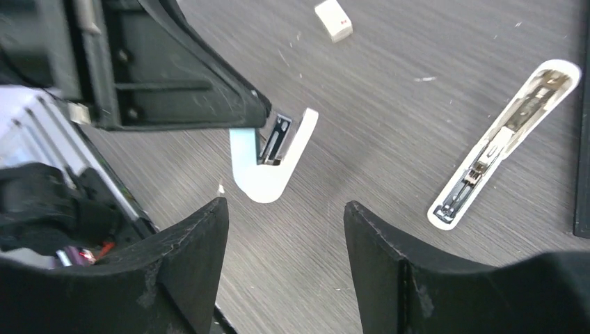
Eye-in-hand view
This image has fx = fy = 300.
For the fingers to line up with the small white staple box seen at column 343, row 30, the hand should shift 3 in to the right.
